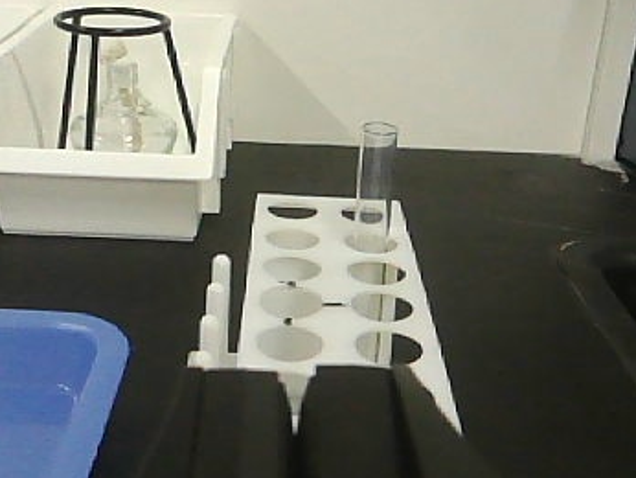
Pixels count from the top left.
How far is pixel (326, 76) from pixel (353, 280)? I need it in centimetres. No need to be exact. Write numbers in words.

forty-five centimetres

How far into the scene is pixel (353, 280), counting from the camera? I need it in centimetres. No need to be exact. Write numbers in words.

thirty-six centimetres

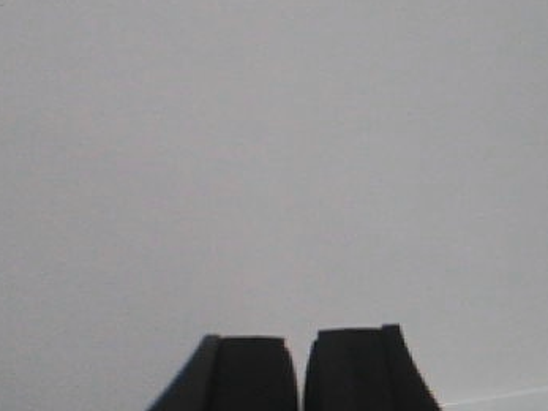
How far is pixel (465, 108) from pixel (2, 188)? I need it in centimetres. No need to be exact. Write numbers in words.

forty-one centimetres

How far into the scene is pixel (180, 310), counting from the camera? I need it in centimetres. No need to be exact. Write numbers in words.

seventy centimetres

